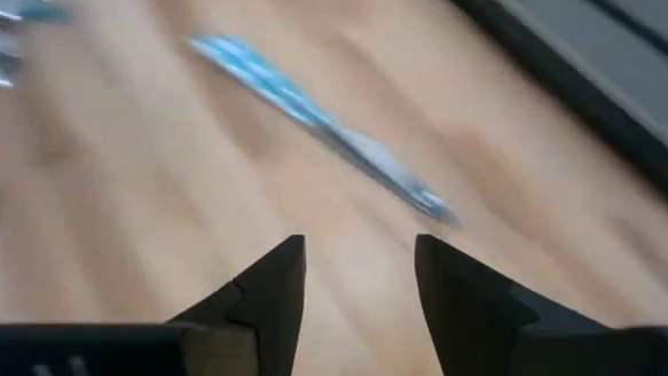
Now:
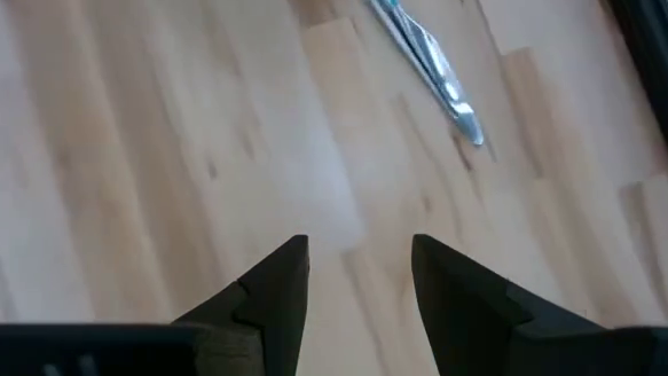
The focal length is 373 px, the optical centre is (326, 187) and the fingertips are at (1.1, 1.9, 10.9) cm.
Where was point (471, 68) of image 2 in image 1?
[425, 163]
